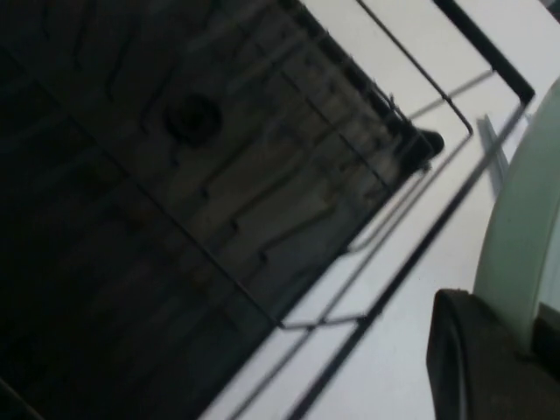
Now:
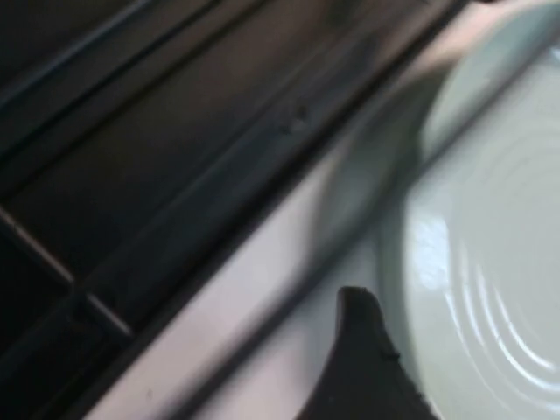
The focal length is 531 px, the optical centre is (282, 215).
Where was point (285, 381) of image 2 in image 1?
out of view
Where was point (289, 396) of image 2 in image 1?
out of view
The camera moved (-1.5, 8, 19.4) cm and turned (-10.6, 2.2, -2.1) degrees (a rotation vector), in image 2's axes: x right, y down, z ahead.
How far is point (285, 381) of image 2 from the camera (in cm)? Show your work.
Match in image 1: out of view, so can't triangulate
Estimated depth ≈ 16.7 cm
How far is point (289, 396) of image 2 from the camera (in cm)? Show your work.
Match in image 1: out of view, so can't triangulate
Estimated depth ≈ 16.6 cm
